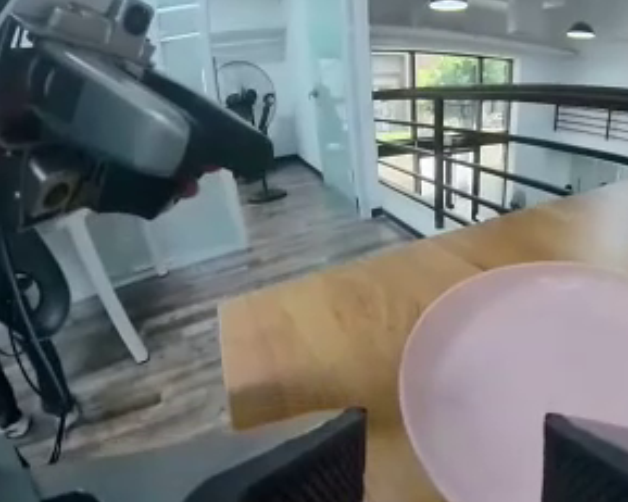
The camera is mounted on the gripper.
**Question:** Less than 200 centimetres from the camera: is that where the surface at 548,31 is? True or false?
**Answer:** False.

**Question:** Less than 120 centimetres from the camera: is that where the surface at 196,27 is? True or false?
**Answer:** False.

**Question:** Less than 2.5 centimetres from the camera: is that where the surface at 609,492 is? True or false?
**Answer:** False.

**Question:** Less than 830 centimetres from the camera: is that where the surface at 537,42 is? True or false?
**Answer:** True.

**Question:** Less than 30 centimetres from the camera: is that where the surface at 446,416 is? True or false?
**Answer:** True.

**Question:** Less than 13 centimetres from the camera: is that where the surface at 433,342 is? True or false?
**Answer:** False.

